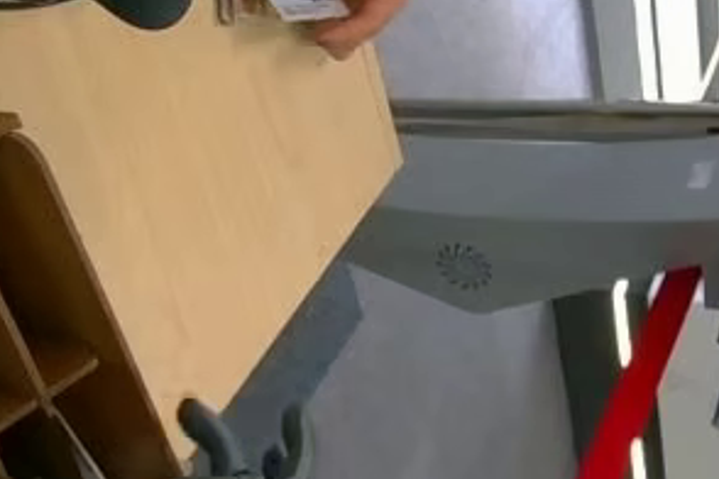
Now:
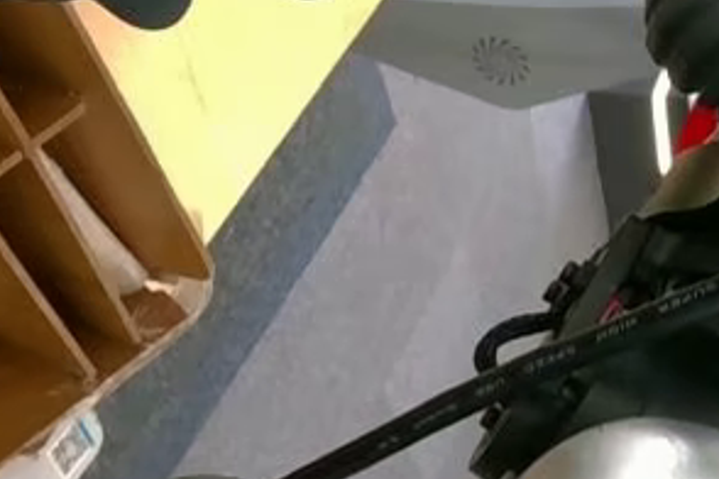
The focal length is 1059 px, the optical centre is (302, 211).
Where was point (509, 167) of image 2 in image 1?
[473, 364]
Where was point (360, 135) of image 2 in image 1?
[330, 327]
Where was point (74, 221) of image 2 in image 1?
[78, 469]
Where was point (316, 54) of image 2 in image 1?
[294, 278]
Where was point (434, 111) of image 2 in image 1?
[400, 305]
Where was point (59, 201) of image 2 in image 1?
[66, 449]
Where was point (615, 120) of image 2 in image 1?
[576, 316]
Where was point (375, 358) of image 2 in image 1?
out of view
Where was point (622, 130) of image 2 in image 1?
[583, 326]
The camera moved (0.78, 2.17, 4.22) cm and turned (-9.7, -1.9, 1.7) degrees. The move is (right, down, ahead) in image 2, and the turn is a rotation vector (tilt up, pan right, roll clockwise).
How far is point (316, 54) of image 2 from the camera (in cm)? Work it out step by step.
Same point in image 1: (294, 278)
Lens distortion: small
Without the rotation = (294, 278) rotated by (9.7, 1.9, -1.7) degrees = (329, 98)
Parallax in y = 98 - 54 = 44 px
Pixels from centre = 98 - 211 = -113 px
Depth = (focal length · move down - pixels from centre · move ahead) / parallax = (1059 · 2.17 - (-113) · 4.22) / 44 = (2298.03 - (-476.86)) / 44 = 2774.89 / 44 = 63.1 cm
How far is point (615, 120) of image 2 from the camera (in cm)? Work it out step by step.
Same point in image 1: (576, 316)
Lens distortion: small
Without the rotation = (576, 316) rotated by (9.7, 1.9, -1.7) degrees = (614, 128)
Parallax in y = 128 - 120 = 8 px, too small to triangulate
Depth by eye ≈ 297.0 cm
